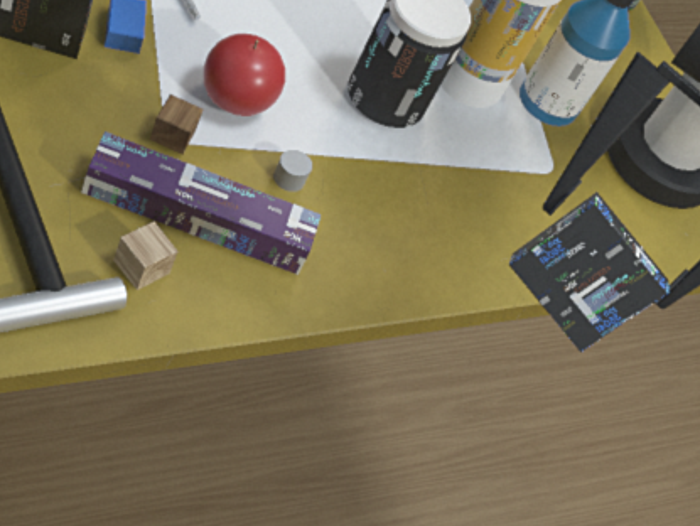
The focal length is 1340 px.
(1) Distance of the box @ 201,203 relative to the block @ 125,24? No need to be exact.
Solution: approximately 0.2 metres
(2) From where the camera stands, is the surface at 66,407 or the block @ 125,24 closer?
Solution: the block @ 125,24
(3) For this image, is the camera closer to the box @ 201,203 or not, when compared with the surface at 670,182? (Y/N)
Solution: Y
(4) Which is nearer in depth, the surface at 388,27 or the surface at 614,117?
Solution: the surface at 614,117
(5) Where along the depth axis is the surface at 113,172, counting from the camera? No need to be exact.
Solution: approximately 1.2 metres
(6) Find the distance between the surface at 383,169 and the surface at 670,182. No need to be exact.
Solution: approximately 0.3 metres
